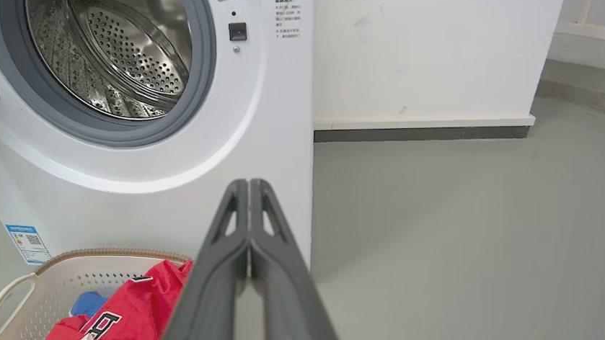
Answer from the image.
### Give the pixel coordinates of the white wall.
433,22

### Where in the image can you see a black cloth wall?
There isn't a black cloth wall in this view.

